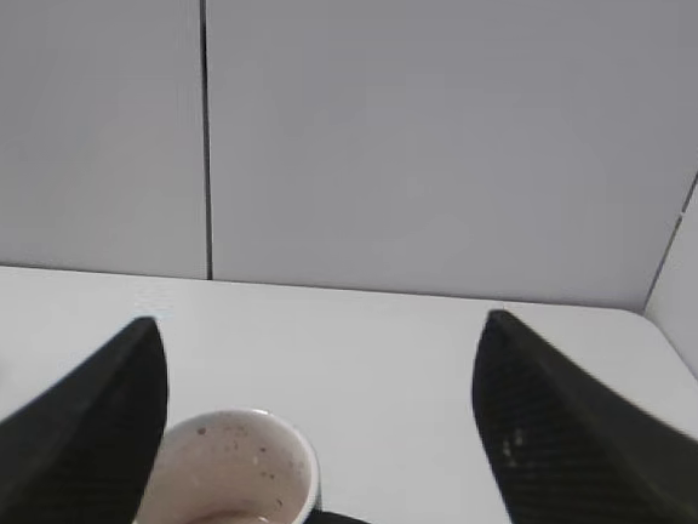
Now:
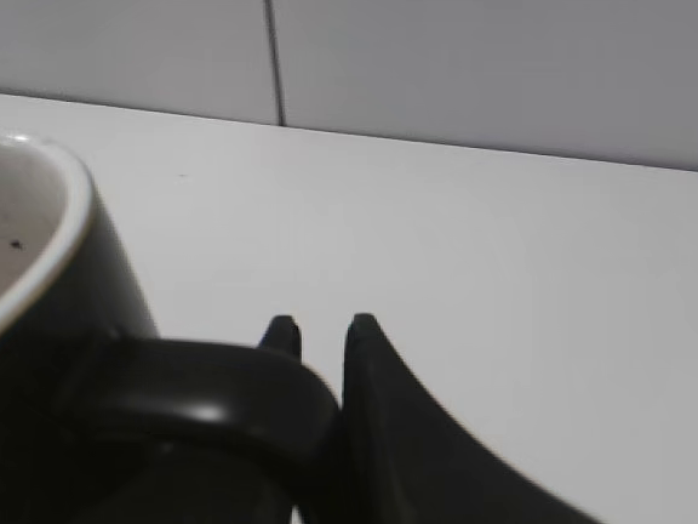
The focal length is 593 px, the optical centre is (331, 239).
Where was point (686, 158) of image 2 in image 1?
[444, 286]
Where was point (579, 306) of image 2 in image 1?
[397, 386]
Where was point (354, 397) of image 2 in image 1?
on the gripper
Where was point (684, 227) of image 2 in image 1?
[447, 330]
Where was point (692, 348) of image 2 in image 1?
[457, 402]
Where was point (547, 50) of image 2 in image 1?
[360, 228]
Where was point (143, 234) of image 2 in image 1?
hidden
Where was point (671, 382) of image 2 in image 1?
[449, 423]
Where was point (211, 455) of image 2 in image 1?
on the gripper
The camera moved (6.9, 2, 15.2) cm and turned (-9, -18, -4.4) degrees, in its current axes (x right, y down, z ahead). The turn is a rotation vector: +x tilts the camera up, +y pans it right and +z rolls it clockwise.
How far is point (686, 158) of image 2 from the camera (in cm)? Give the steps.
Match in image 1: (444, 286)
Lens distortion: small
Corrected for the turn = (444, 286) rotated by (9, 18, 4.4) degrees = (656, 209)
Shift in y = 209 − 158 = 51 px
Pixels from centre = 209 − 239 = -30 px
Depth = (focal length × move down − pixels from centre × move ahead) / shift = (593 × 2 − (-30) × 15.2) / 51 = (1186 − (-456)) / 51 = 1642 / 51 = 32.2 cm
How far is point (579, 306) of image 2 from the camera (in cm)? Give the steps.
Match in image 1: (397, 386)
Lens distortion: small
Corrected for the turn = (397, 386) rotated by (9, 18, 4.4) degrees = (586, 310)
Shift in x = 586 − 579 = 7 px, too small to triangulate
Depth ≈ 25.6 cm
